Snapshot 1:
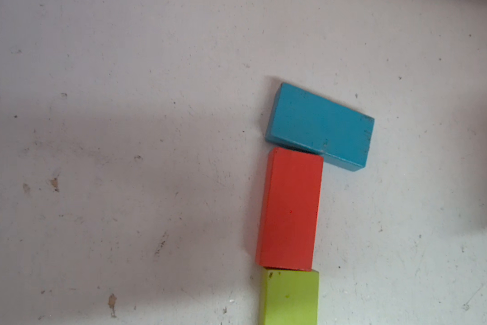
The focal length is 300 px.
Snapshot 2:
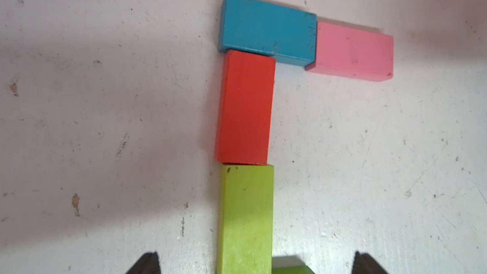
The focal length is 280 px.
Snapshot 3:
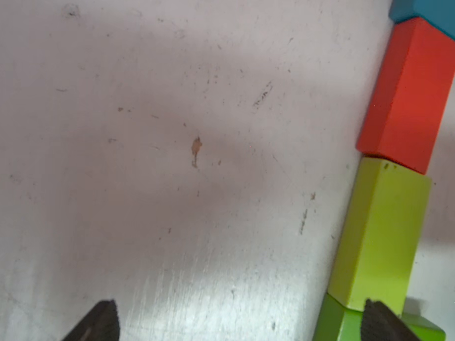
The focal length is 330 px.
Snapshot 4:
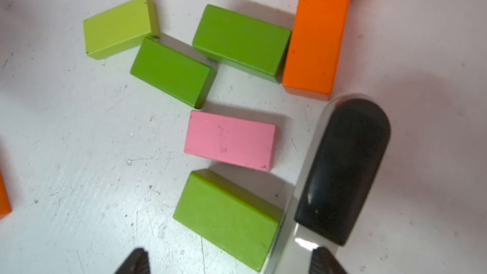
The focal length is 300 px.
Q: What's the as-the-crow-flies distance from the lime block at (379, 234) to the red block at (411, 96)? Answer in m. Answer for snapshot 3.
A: I'd say 0.057 metres.
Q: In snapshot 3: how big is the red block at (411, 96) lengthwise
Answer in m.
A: 0.059 metres or so.
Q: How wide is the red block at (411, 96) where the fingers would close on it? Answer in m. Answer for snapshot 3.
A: Approximately 0.032 metres.
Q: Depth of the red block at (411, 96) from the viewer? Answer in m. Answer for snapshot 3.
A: Maybe 0.144 metres.
